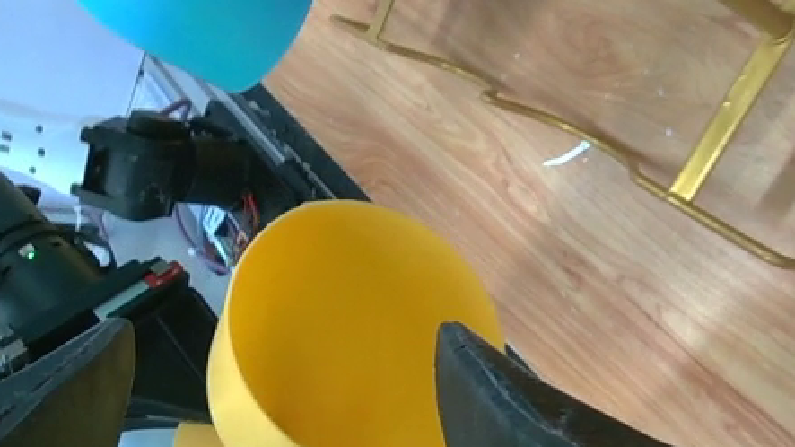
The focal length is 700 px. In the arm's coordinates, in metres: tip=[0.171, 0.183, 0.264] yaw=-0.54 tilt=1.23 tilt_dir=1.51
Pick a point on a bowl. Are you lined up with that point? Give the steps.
Bowl: pixel (345, 349)
Going straight down, the gripper lands at: (760, 335)
Error right in the picture ≈ -0.029 m
Error up in the picture ≈ -0.004 m
Picture right, in the arm's axes = (cos(yaw), sin(yaw)) = (cos(-0.54), sin(-0.54)) = (0.858, -0.514)
Picture up, in the arm's axes = (-sin(yaw), cos(yaw)) = (0.514, 0.858)
Move = error right * picture right + error up * picture up = -0.029 * (0.858, -0.514) + (-0.004) * (0.514, 0.858) = (-0.027, 0.011) m
New position = tip + move = (0.171, 0.183) + (-0.027, 0.011) = (0.144, 0.194) m
Distance to move = sqrt((-0.027)^2 + 0.011^2) = 0.029 m
Lined up (within 0.02 m)? 0.029 >= 0.02, so no
